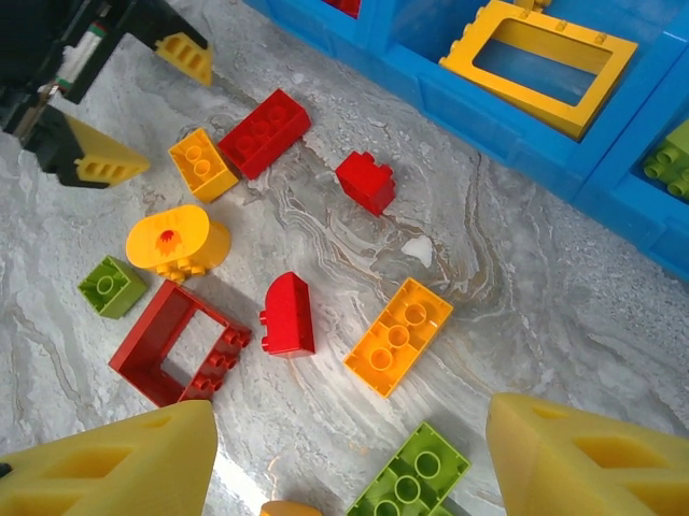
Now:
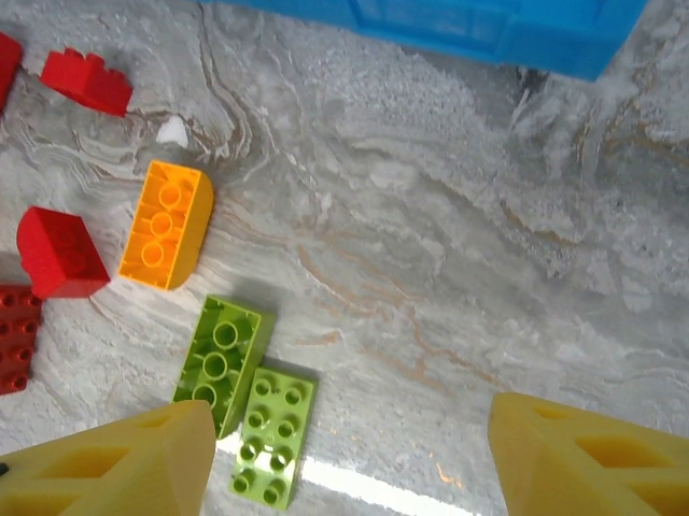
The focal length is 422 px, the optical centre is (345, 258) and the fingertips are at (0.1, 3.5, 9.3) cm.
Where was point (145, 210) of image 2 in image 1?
[388, 317]
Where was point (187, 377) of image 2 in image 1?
[375, 489]
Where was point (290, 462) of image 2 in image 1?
out of view
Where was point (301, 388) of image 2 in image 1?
out of view
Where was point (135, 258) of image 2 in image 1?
[362, 354]
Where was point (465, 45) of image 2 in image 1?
out of view
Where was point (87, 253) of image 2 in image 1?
[307, 322]
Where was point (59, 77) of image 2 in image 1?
[353, 174]
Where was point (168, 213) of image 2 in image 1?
[408, 329]
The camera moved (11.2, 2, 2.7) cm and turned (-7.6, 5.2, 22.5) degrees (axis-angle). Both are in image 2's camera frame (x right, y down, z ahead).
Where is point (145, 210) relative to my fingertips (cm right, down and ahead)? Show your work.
In image 1: (388, 317)
Lens distortion: small
Corrected for the turn = (388, 317) rotated by (7.6, -5.2, -22.5) degrees = (359, 249)
Disparity in x = 359 - 145 = 214 px
Pixels from centre = 359 - 345 = 14 px
Depth = (focal length · move right - pixels from centre · move ahead) / disparity = (422 · 11.2 - 14 · 2.7) / 214 = (4726.4 - 37.8) / 214 = 4688.6 / 214 = 21.9 cm
Right of the camera = (x - centre x) · depth / focal length = (145 - 345) · 21.9 / 422 = -10.4 cm
Down from the camera = (y - centre y) · depth / focal length = (210 - 258) · 21.9 / 422 = -2.5 cm
Offset = (right, down, depth) - fingertips = (-10.4, -2.5, 21.9) - (0.1, 3.5, 9.3) = (-10.5, -6.0, 12.6) cm
Would the fingertips close on that exact spot? no
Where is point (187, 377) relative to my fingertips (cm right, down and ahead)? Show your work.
In image 1: (375, 489)
Lens distortion: small
Corrected for the turn = (375, 489) rotated by (7.6, -5.2, -22.5) degrees = (407, 401)
Disparity in x = 407 - 187 = 220 px
Pixels from centre = 407 - 345 = 62 px
Depth = (focal length · move right - pixels from centre · move ahead) / disparity = (422 · 11.2 - 62 · 2.7) / 220 = (4726.4 - 167.4) / 220 = 4559 / 220 = 20.7 cm
Right of the camera = (x - centre x) · depth / focal length = (187 - 345) · 20.7 / 422 = -7.8 cm
Down from the camera = (y - centre y) · depth / focal length = (377 - 258) · 20.7 / 422 = 5.8 cm
Offset = (right, down, depth) - fingertips = (-7.8, 5.8, 20.7) - (0.1, 3.5, 9.3) = (-7.9, 2.3, 11.4) cm
Would the fingertips close on that exact spot? no
